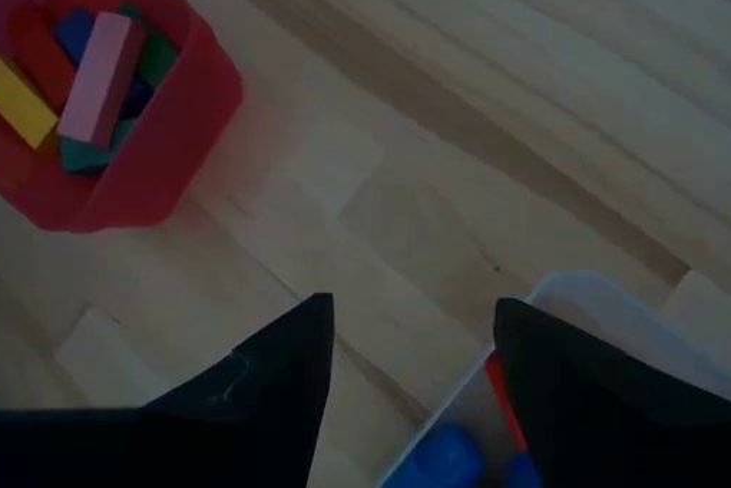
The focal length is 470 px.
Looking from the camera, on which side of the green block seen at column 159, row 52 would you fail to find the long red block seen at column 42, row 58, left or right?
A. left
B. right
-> B
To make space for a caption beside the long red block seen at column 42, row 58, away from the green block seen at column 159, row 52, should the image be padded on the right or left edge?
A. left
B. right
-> A
